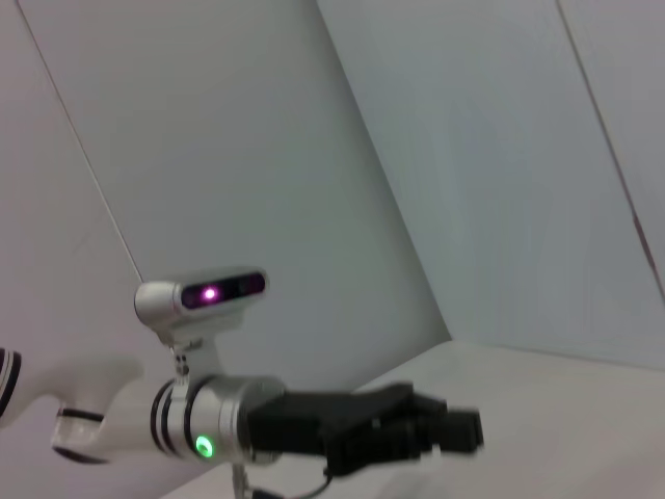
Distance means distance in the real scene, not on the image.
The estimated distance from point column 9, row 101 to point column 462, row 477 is 641 millimetres.
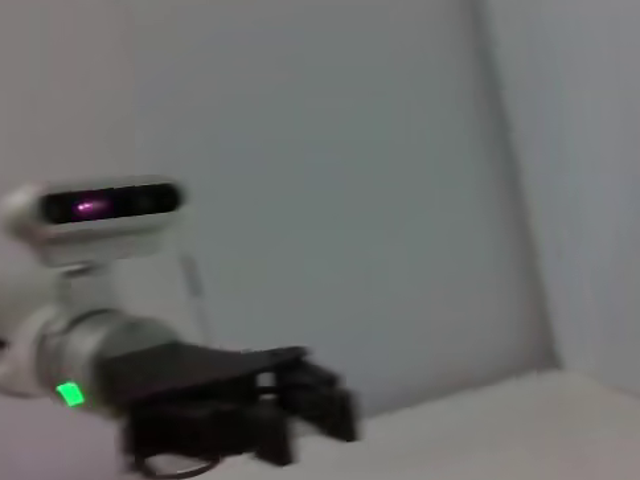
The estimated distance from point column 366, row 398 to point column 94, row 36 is 479 millimetres.
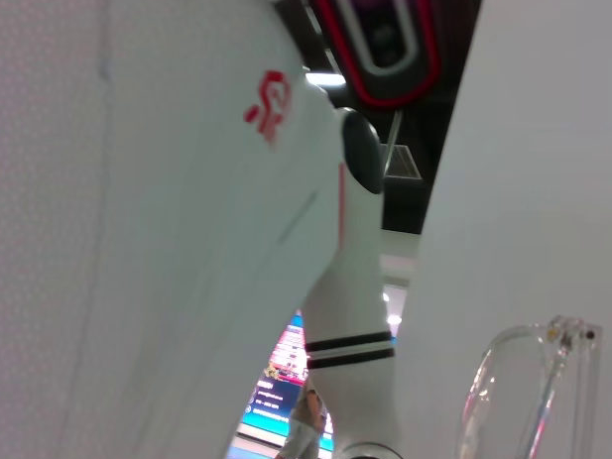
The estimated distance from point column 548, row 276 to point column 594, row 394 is 144 millimetres.
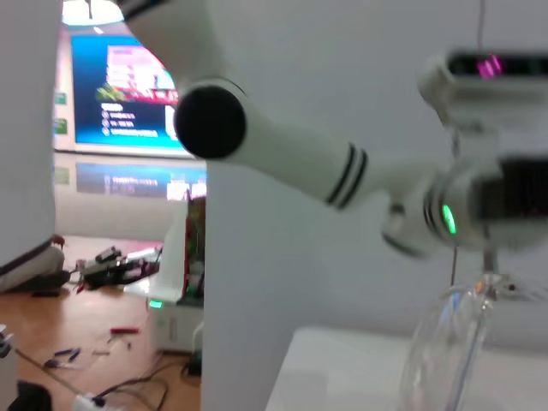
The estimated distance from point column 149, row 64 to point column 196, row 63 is 4994 millimetres.
